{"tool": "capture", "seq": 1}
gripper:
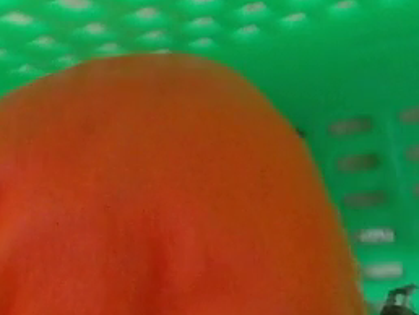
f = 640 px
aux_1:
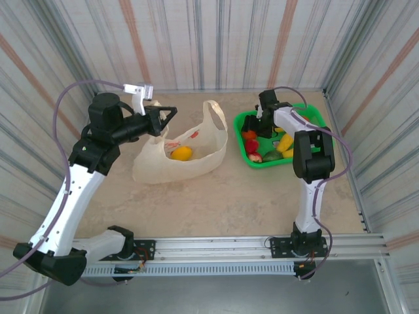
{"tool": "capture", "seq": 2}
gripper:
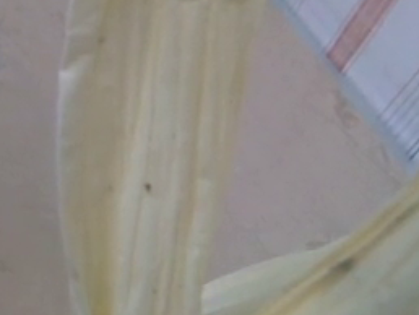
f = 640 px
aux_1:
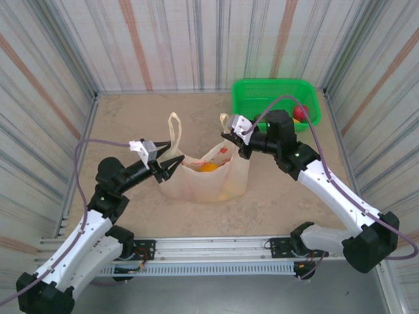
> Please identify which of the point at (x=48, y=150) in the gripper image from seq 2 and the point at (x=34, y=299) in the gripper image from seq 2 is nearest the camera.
the point at (x=34, y=299) in the gripper image from seq 2
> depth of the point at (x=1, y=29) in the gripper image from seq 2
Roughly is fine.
56 cm
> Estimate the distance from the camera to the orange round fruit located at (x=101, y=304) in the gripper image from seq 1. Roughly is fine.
7 cm
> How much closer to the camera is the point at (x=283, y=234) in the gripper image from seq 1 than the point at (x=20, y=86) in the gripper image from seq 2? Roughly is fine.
44 cm
